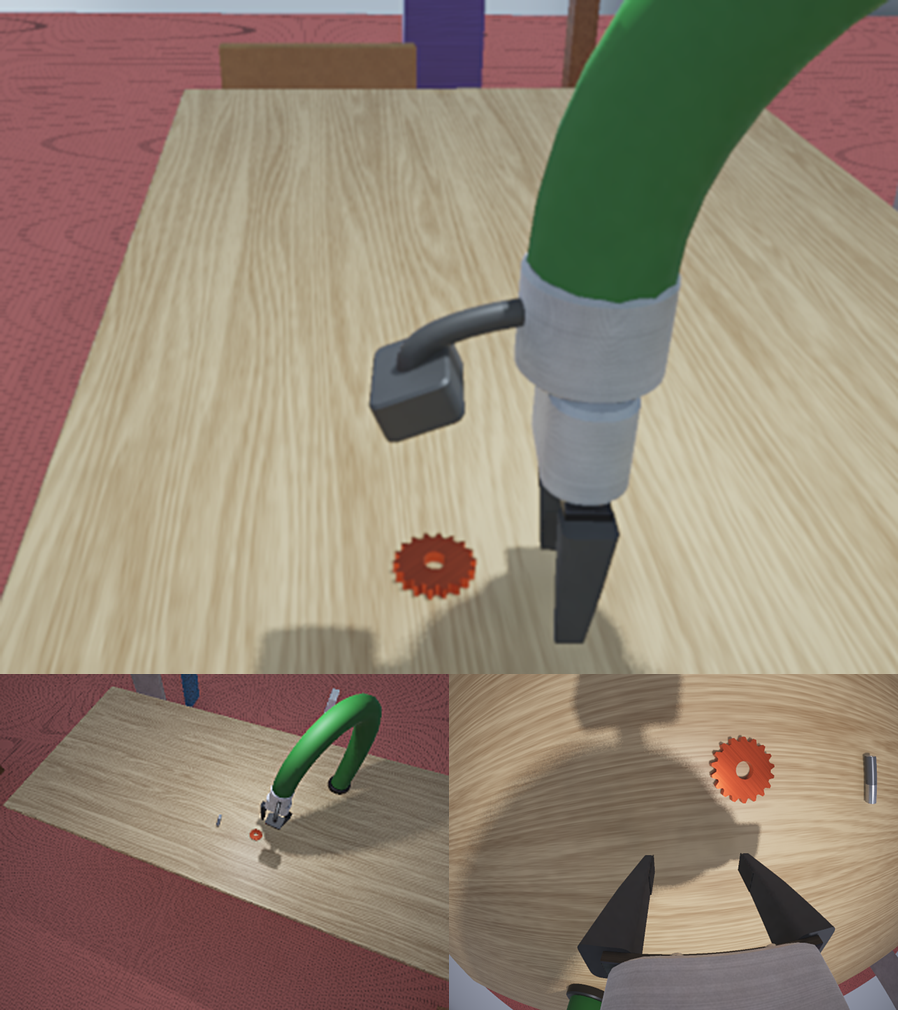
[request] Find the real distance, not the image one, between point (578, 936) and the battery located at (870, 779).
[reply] 373 mm
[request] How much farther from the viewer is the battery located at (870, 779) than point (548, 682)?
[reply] 22 mm
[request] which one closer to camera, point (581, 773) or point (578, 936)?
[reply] point (581, 773)
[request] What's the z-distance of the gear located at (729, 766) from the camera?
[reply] 135 mm
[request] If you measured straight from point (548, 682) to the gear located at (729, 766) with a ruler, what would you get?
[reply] 163 mm
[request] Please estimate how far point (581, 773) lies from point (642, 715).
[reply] 64 mm
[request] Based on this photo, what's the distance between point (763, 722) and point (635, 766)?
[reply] 105 mm
